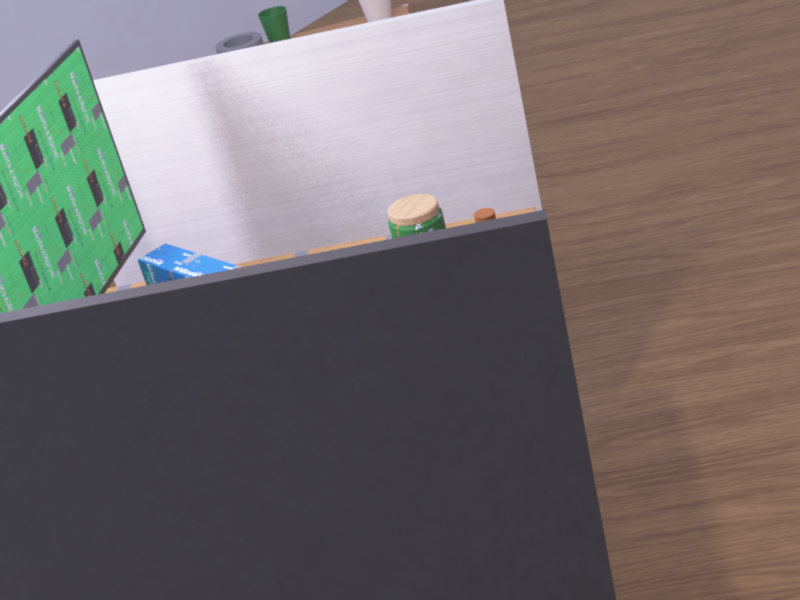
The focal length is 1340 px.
closest to cam between the spot at (x=115, y=197) and the spot at (x=583, y=447)?
Answer: the spot at (x=583, y=447)
Find the depth of the spot at (x=165, y=368). Say it as you would aloud.
Answer: one hundred thirty-one centimetres
Hey, which is nearer the camera, the spot at (x=407, y=185) or the spot at (x=246, y=390)?
Answer: the spot at (x=246, y=390)
Checking: how far is the spot at (x=165, y=368) from the spot at (x=115, y=197)? Say it as you would aloud.
Answer: eighty-seven centimetres
please estimate depth for the spot at (x=406, y=222)
Say it as you would aloud.
Answer: two hundred one centimetres
Give the 3D distance separating the spot at (x=583, y=447) and the spot at (x=246, y=390). Say it as you would aloud.
Answer: thirty-four centimetres
